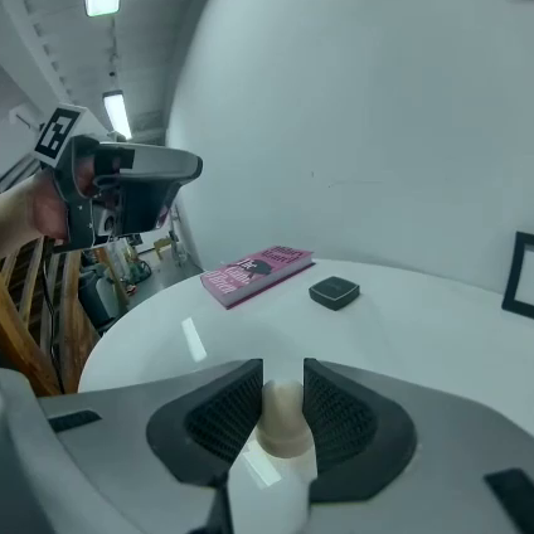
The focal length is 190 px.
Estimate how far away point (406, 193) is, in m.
0.305
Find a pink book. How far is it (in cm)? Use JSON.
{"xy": [257, 272], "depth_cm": 40.4}
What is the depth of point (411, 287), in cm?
29.5
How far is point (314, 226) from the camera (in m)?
0.545
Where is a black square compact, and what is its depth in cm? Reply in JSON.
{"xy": [335, 291], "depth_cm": 30.1}
